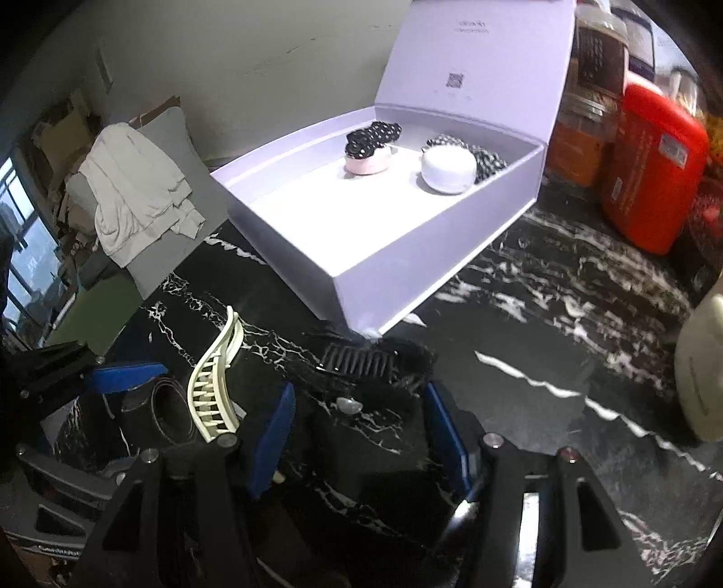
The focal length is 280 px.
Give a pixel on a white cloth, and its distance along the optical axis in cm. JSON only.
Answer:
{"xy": [135, 194], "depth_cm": 54.7}

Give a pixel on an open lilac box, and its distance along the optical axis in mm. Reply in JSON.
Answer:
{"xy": [407, 266], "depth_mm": 134}

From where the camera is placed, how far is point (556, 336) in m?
0.134

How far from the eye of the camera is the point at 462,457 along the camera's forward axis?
0.070 meters

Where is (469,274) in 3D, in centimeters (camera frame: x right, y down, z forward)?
(7.2, -2.5, 17.2)

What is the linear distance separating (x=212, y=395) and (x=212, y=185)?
86.4 cm

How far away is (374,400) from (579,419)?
11.1cm

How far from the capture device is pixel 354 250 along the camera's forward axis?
200 millimetres

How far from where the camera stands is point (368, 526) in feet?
0.318

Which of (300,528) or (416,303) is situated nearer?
(300,528)

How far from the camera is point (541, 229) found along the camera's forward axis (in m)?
0.189

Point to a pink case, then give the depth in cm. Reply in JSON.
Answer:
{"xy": [368, 163], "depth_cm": 25.5}

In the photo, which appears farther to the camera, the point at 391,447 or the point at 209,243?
the point at 209,243

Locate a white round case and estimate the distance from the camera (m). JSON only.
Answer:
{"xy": [448, 172], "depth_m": 0.204}

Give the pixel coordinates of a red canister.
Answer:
(651, 172)

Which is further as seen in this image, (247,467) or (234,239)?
(234,239)

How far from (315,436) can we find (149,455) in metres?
0.081

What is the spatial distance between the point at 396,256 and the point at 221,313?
0.451 feet

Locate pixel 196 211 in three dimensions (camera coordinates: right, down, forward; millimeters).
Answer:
(-504, -315, 716)

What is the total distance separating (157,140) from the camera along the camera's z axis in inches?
22.37

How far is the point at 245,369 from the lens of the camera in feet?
0.511

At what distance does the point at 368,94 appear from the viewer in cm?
42.0
